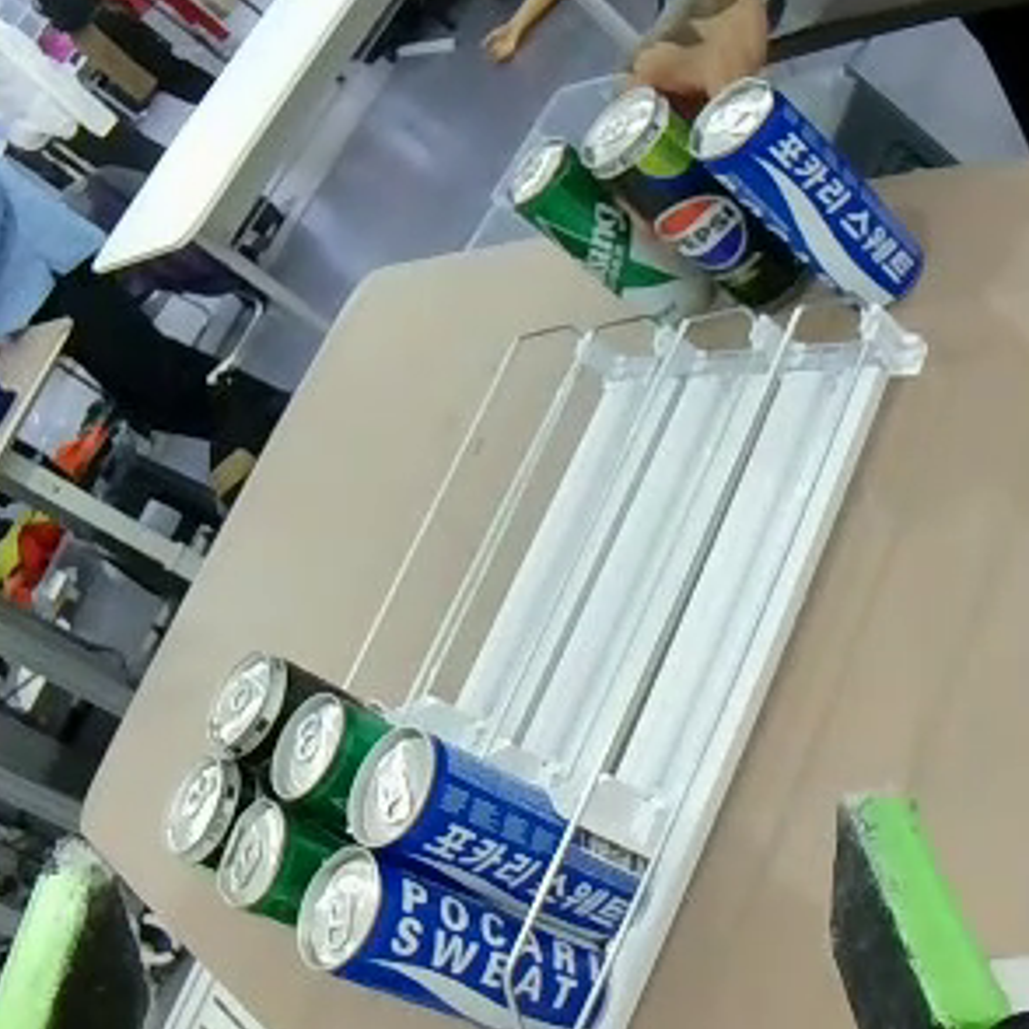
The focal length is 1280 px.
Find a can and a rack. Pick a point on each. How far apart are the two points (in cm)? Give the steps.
Can: pixel (761, 141), depth ≈ 57.9 cm
Rack: pixel (628, 596), depth ≈ 66.5 cm
Difference across the image ≈ 22.6 cm
Depth difference = 66.5 − 57.9 = 8.6 cm
Distance = √(difference across the image² + depth difference²) = √(22.6² + 8.6²) = 24.2 cm
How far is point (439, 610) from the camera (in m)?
0.81
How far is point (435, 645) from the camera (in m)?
0.77
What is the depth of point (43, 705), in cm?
299.7
